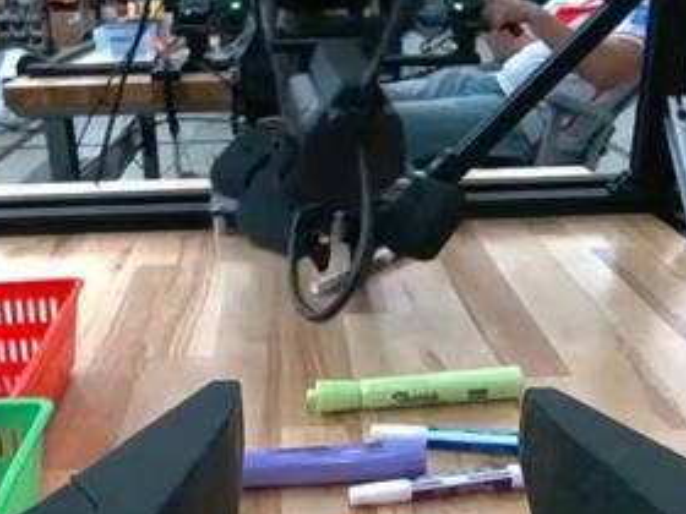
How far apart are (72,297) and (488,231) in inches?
16.13

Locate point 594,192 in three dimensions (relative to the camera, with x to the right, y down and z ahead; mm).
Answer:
(248, -64, 794)

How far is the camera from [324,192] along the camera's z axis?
45.5 centimetres

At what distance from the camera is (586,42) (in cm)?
72.2

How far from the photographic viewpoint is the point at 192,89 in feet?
5.718

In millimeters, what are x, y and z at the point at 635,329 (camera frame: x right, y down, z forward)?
(200, 50, 546)

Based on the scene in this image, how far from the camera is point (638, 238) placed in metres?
0.723

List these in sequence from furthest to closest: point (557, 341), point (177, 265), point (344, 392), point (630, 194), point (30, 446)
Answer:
point (630, 194), point (177, 265), point (557, 341), point (344, 392), point (30, 446)

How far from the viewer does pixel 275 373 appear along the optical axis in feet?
1.624

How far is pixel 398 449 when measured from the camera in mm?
387

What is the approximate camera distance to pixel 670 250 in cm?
68.7

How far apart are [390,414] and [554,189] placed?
1.426 feet

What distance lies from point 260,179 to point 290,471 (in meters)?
0.235

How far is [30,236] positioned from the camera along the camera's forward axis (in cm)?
75.5

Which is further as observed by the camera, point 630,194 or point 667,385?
point 630,194

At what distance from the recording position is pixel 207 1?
1816mm

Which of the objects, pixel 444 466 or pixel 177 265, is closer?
pixel 444 466

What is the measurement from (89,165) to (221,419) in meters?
2.002

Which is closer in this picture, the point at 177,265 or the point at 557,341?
the point at 557,341

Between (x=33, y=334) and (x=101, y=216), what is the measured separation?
0.929 ft

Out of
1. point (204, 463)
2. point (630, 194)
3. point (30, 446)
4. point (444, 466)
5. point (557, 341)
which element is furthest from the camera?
point (630, 194)

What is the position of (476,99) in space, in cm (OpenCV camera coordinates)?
(31.0, -36.7, 187.9)

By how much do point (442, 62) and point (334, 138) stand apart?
160.8 centimetres
